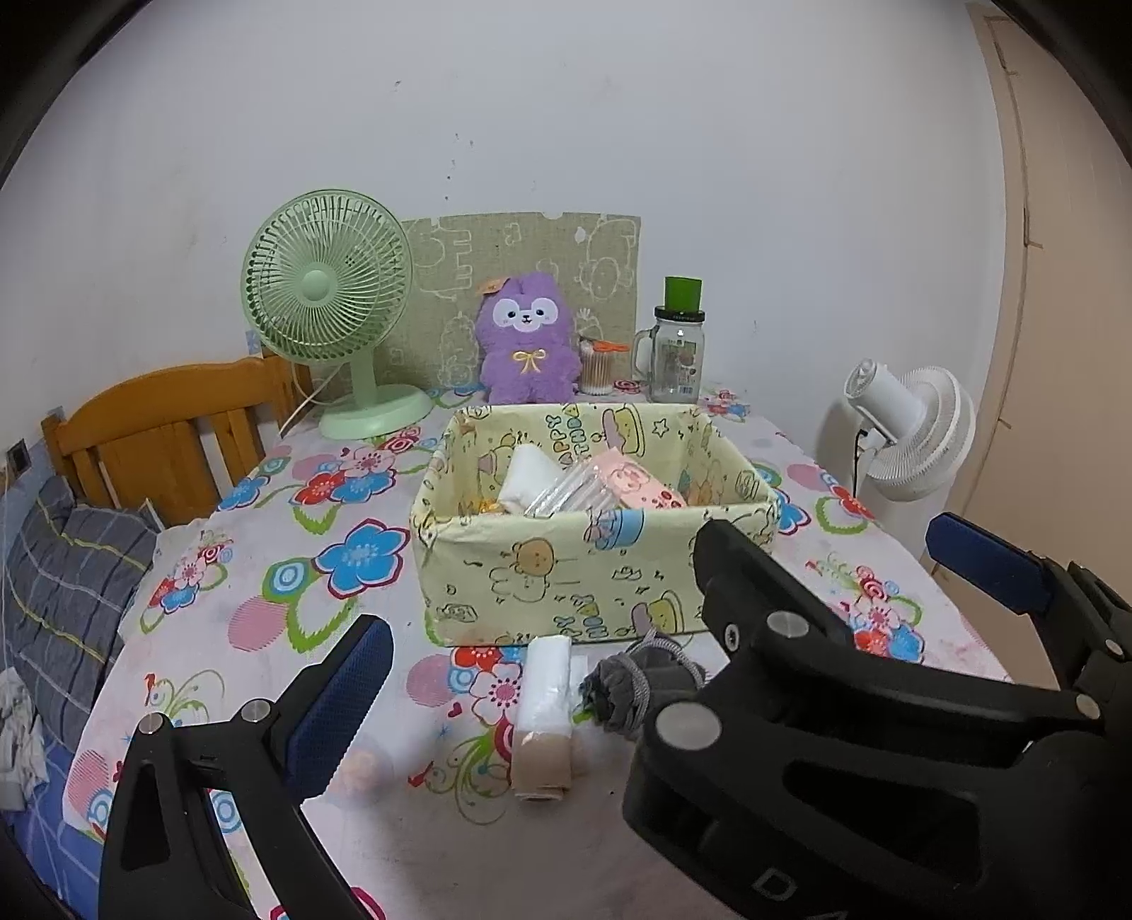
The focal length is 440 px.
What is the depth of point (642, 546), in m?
0.21
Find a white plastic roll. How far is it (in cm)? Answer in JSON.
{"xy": [545, 708], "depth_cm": 20.0}
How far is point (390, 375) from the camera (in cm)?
66.4
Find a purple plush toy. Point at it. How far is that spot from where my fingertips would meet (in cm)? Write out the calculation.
Where the fingertips would meet: at (569, 607), depth ≈ 13.1 cm
Purple plush toy: at (526, 340), depth ≈ 55.5 cm
Ahead = object depth − fingertip depth = 55.5 − 13.1 = 42.4 cm
Right of the fingertips ≈ -5.9 cm
Down from the fingertips ≈ -23.9 cm
Total distance = √(ahead² + right² + down²) = √(42.4² + (-5.9)² + (-23.9)²) = 49.0 cm
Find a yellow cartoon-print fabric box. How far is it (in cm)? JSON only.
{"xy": [567, 567], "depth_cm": 21.2}
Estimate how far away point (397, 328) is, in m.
0.63
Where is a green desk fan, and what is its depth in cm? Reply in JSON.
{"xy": [333, 312], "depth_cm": 40.2}
